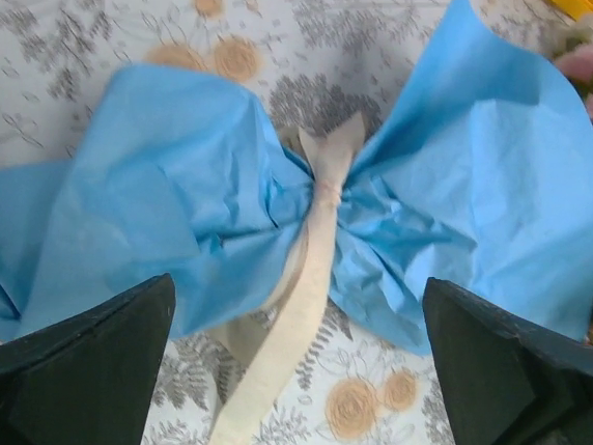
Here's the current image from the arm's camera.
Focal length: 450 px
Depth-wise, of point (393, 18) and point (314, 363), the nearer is point (314, 363).
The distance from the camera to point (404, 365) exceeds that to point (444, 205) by 0.077 m.
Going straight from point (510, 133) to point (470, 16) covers 0.077 m.
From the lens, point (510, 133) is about 0.249 m away.
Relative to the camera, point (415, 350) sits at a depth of 0.266 m.
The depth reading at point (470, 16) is 0.266 m.
